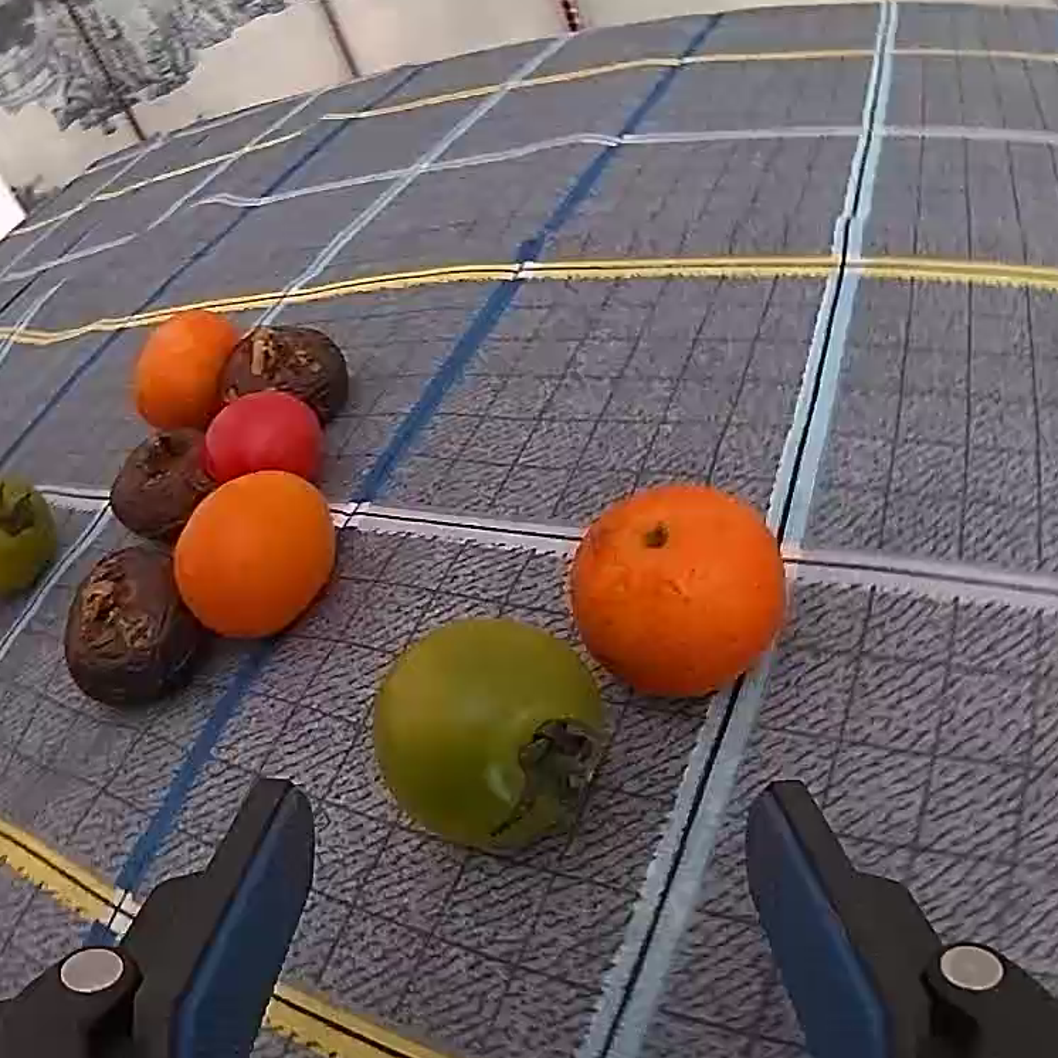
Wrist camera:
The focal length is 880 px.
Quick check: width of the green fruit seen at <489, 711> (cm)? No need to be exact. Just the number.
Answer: 3
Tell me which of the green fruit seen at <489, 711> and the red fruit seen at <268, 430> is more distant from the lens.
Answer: red fruit
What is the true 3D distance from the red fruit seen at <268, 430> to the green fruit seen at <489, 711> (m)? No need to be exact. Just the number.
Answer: 0.12
